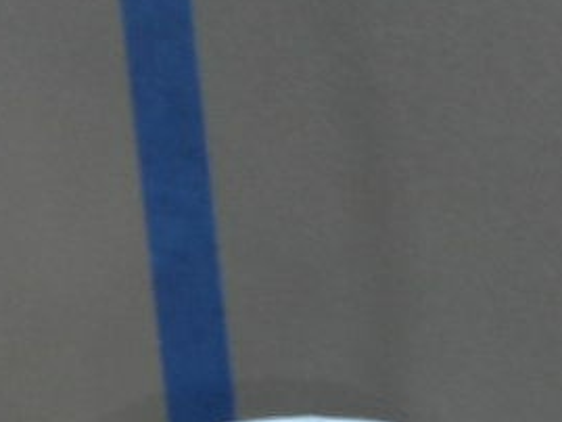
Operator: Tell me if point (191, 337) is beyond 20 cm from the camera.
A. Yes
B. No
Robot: B.
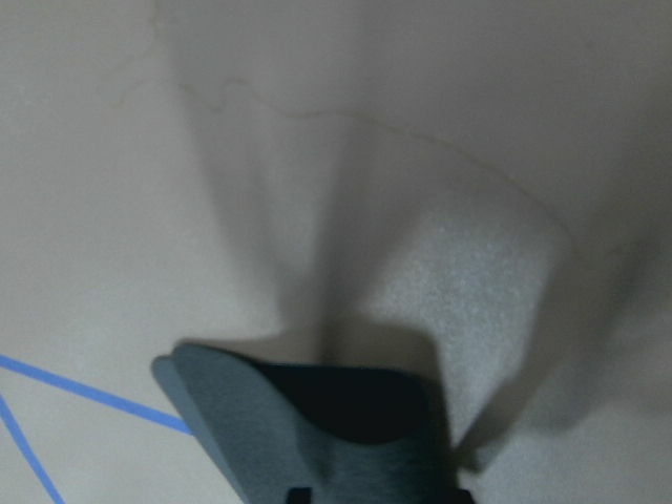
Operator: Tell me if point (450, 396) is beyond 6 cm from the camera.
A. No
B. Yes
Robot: B.
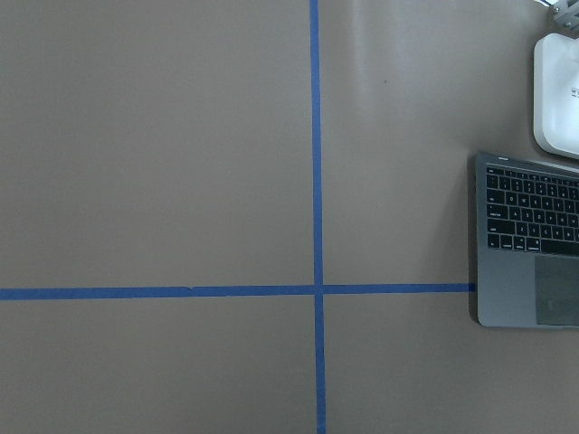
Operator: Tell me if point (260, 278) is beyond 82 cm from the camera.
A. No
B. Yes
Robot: A.
